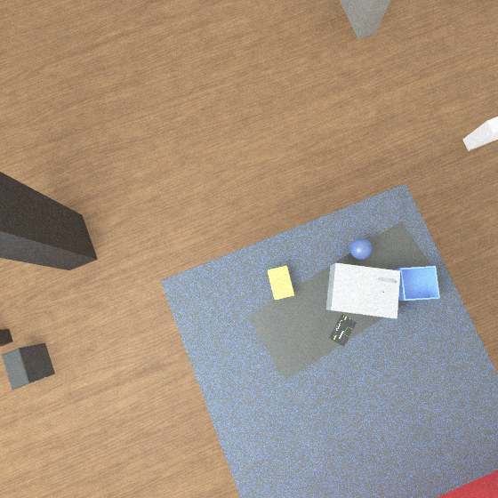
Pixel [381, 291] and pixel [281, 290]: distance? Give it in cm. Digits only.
29.8
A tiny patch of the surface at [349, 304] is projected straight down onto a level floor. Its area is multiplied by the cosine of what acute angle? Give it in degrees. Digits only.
0
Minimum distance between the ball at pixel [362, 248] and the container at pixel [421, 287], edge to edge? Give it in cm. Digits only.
9.2
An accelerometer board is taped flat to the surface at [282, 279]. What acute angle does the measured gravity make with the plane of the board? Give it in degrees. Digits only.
90
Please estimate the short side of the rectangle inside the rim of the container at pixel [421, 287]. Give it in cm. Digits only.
9.0
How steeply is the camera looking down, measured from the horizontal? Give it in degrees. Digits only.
82
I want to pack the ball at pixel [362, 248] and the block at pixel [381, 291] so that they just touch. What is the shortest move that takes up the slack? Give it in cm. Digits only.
2.6
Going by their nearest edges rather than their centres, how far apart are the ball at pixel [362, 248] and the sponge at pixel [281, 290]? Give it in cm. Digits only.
20.6
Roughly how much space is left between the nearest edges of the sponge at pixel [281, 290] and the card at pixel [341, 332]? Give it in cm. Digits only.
16.1
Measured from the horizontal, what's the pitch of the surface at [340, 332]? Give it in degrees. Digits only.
0
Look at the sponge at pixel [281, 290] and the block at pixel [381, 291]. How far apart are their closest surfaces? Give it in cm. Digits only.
10.8
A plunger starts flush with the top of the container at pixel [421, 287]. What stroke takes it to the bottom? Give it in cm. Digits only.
5.9
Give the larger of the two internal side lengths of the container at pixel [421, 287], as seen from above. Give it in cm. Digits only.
10.0
